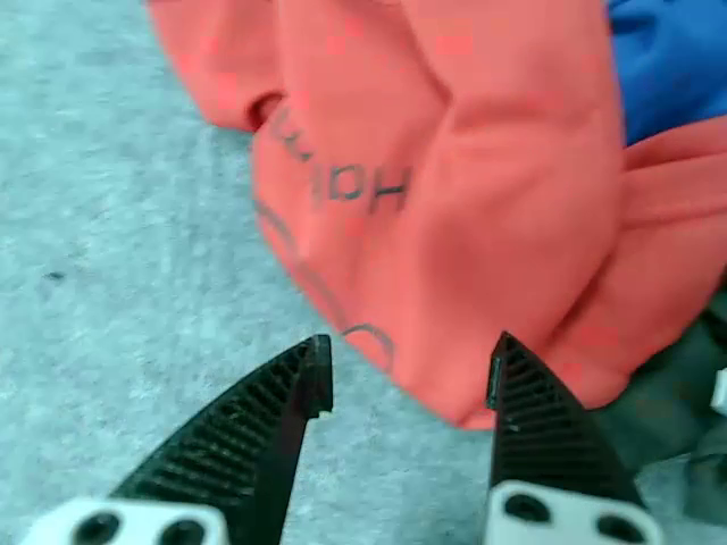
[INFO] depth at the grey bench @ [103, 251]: 23.7 cm
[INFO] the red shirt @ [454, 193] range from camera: 16.3 cm
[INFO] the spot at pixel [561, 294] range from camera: 15.4 cm
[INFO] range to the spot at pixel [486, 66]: 15.1 cm
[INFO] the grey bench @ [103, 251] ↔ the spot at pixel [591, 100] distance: 20.6 cm
